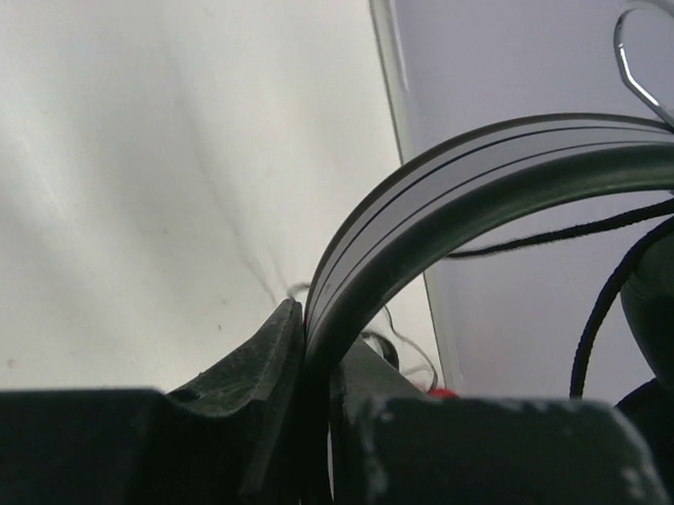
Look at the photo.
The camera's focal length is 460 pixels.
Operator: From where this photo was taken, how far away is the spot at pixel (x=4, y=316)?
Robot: Looks like 332 mm.
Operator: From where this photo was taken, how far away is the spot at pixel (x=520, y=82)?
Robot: Looks like 460 mm.
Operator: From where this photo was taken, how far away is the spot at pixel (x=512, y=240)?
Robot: Looks like 569 mm.
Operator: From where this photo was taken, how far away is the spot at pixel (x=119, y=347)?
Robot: Looks like 394 mm.
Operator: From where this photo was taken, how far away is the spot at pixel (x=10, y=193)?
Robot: Looks like 319 mm.
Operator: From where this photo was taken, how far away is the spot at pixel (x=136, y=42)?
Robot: Looks like 354 mm.
